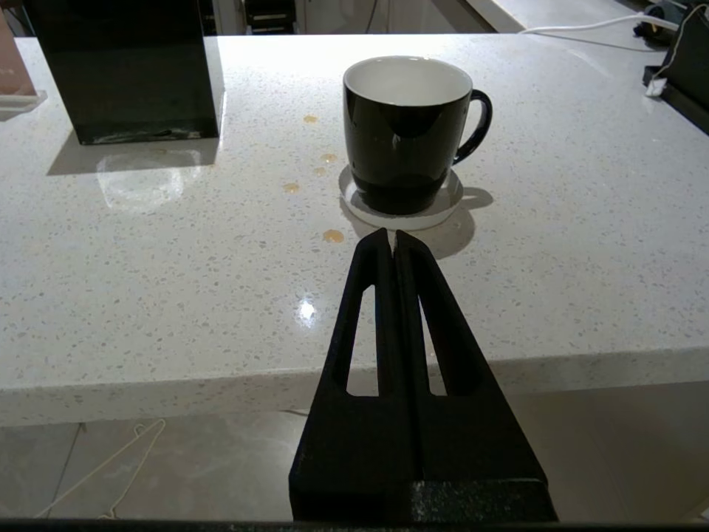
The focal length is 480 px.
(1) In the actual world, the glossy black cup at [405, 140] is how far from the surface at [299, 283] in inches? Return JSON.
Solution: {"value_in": 5}
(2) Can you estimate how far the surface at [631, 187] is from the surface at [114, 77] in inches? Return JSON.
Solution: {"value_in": 19}
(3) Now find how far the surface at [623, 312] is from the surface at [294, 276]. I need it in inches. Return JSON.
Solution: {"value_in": 9}
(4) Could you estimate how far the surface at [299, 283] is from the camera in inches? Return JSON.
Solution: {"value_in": 13}
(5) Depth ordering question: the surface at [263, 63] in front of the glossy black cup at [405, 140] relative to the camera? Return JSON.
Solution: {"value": false}
